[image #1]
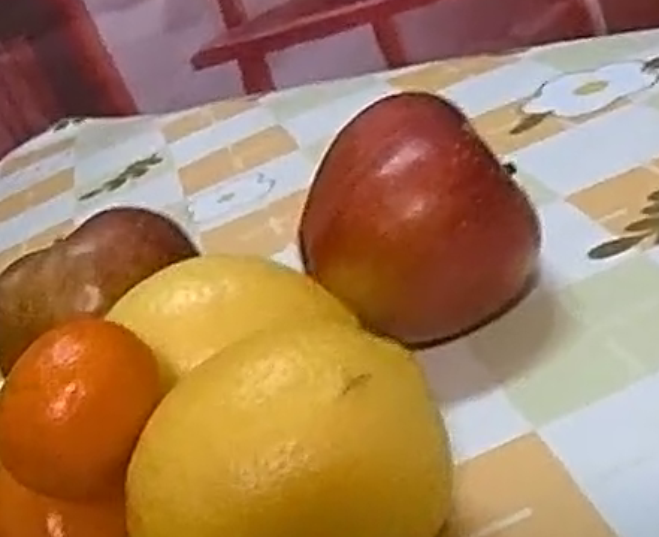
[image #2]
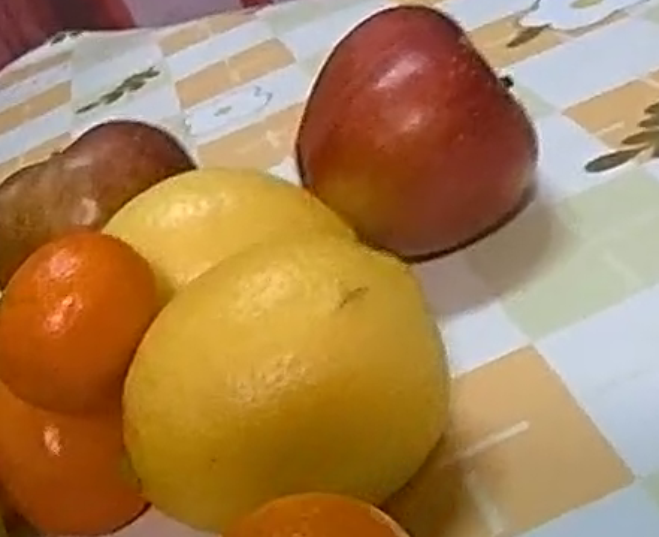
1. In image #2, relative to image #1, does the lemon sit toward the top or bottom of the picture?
Top.
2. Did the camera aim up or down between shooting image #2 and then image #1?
Up.
